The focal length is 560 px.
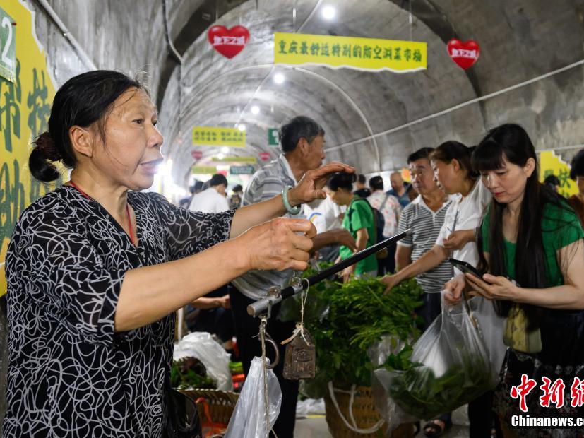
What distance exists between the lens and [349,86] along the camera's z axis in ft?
61.5

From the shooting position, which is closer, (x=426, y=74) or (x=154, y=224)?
(x=154, y=224)

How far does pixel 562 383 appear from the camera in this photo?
265 centimetres

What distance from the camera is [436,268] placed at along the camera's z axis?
463cm

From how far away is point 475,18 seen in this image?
11860 millimetres

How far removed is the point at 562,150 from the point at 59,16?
10.5 meters

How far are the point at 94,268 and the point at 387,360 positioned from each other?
2.47m

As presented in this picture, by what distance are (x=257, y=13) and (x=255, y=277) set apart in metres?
11.2

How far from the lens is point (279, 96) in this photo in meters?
23.4

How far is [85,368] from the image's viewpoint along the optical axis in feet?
5.34

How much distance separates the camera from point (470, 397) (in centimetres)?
332

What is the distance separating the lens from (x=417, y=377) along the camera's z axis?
3336 mm

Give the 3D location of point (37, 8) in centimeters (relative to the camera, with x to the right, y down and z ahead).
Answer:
(-127, -105, 280)

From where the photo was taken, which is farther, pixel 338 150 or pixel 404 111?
pixel 338 150

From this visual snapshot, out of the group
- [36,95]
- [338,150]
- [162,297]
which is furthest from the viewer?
[338,150]

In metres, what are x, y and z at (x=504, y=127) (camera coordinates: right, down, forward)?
(1.12, -0.48, 2.90)

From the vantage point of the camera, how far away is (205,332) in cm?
549

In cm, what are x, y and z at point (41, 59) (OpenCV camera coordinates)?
(-121, -77, 272)

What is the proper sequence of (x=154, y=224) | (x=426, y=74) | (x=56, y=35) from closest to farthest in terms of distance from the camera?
(x=154, y=224)
(x=56, y=35)
(x=426, y=74)

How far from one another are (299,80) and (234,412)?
19134 millimetres

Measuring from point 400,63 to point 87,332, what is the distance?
9.16 meters

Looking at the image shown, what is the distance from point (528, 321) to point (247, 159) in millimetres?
31338

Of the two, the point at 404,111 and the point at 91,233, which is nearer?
the point at 91,233
